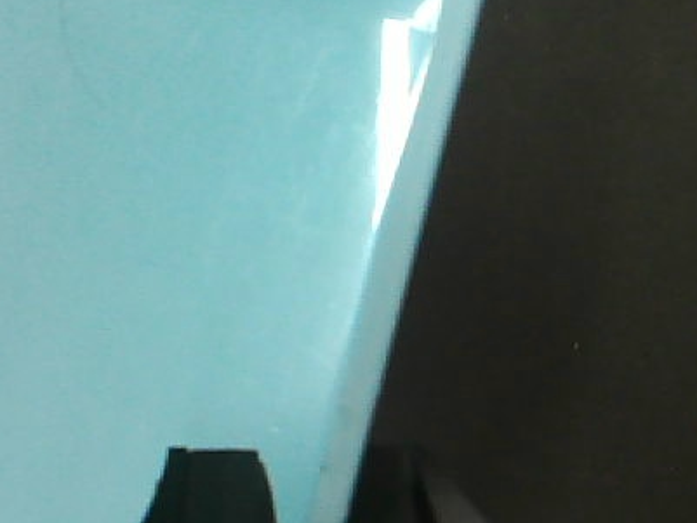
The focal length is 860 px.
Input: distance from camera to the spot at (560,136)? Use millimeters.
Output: 526
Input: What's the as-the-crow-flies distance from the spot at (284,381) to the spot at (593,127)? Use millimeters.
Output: 379
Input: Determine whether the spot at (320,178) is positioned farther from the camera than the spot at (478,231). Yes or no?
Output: no
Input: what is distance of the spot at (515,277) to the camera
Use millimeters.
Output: 496
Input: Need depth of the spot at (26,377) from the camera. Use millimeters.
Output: 206
